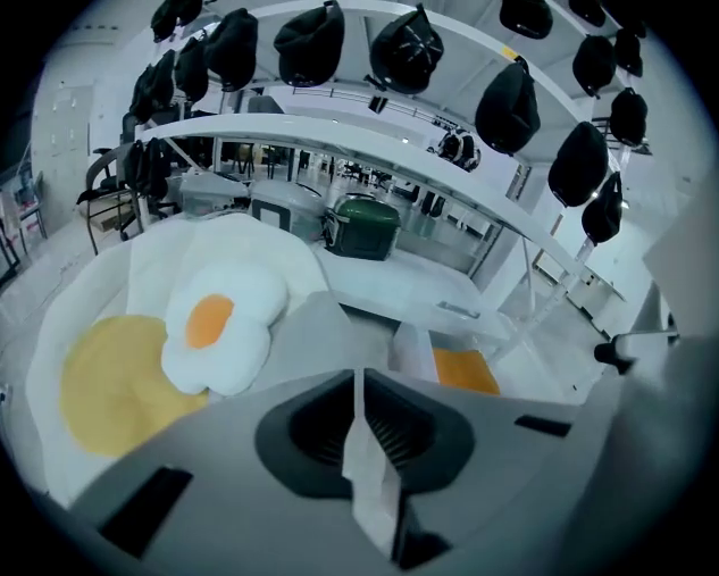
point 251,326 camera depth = 9.5 inches
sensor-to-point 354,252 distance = 29.0 inches
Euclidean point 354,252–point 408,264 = 12.3 inches
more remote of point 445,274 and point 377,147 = point 445,274
